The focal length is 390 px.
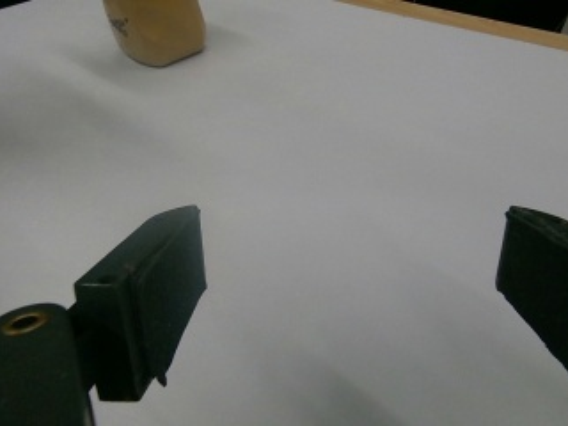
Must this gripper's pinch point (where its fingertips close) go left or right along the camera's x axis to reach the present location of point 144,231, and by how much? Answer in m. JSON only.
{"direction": "left", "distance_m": 0.049}

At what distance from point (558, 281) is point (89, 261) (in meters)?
0.19

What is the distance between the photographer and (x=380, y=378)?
0.14 meters

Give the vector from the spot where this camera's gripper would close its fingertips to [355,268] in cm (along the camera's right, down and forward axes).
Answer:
(1.4, 1.7, 6.1)

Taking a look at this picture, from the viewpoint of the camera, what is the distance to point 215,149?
244mm

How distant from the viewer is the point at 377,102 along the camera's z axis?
0.879 ft

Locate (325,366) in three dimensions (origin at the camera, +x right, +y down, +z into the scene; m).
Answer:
(0.016, 0.058, 0.143)

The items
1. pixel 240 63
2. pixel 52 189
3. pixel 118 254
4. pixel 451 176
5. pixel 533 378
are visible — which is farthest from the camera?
pixel 240 63

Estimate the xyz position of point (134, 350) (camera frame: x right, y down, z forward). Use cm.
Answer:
(-2.6, 2.4, 7.0)

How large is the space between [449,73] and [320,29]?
0.14m

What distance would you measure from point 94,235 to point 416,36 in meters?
0.31

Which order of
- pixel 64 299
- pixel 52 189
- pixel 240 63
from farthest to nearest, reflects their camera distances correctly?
pixel 240 63 > pixel 52 189 > pixel 64 299

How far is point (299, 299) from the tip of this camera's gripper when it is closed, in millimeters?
61

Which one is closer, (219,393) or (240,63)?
(219,393)

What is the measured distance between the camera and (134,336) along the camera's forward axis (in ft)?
0.23

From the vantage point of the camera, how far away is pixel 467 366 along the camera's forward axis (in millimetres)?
137

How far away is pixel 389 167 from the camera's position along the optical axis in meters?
0.22

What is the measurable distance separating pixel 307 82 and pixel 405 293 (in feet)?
0.64

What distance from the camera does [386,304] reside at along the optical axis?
6.22 inches

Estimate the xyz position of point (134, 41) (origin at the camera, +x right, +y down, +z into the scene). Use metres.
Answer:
(-0.120, -0.139, 0.321)

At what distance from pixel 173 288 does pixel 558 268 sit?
0.08m

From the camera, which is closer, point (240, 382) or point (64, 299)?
point (240, 382)

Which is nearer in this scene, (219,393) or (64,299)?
(219,393)

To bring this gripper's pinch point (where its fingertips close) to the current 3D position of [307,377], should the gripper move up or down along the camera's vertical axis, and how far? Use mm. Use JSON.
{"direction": "down", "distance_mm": 52}

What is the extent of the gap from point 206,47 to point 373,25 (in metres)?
0.16

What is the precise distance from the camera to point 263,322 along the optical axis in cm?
15.8

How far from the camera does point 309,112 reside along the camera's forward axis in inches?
10.42
